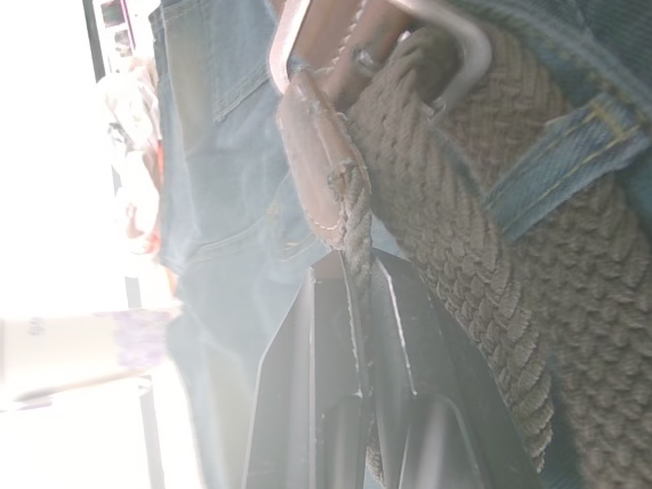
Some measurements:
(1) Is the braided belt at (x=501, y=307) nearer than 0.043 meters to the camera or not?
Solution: no
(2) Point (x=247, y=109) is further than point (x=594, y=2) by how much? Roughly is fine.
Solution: 0.18 meters more distance.
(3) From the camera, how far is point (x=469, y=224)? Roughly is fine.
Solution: Roughly 0.08 meters from the viewpoint.
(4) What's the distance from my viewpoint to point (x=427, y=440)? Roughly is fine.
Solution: It's about 0.06 meters away.
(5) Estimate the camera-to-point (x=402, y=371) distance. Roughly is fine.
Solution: 0.06 meters.
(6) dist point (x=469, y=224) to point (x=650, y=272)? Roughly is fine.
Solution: They're about 0.03 meters apart.
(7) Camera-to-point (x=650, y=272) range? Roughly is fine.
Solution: About 0.07 meters from the camera.
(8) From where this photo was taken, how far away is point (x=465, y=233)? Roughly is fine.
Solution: Around 0.08 meters.
